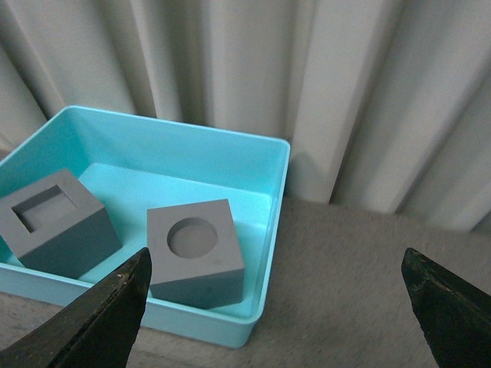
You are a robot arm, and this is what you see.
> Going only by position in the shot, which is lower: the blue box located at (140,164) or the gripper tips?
The gripper tips.
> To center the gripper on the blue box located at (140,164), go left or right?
Left.
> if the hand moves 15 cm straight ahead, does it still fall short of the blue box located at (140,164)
Yes.
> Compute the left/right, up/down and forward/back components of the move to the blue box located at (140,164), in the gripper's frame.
17.3 cm left, 13.7 cm down, 35.3 cm forward.
